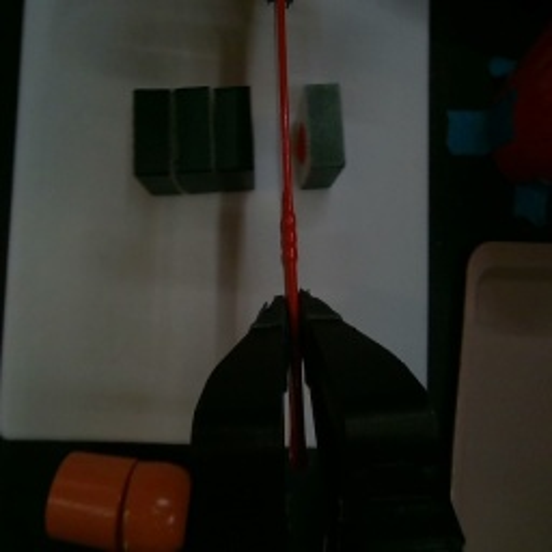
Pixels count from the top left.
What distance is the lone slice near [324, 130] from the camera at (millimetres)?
Approximately 184 mm.
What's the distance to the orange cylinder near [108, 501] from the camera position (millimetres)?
Approximately 169 mm.
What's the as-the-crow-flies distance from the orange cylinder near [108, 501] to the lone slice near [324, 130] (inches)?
Approximately 7.2 in.
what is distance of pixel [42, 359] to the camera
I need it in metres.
Approximately 0.200 m.
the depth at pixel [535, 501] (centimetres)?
Approximately 22.2 cm.
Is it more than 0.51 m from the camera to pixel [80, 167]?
No.
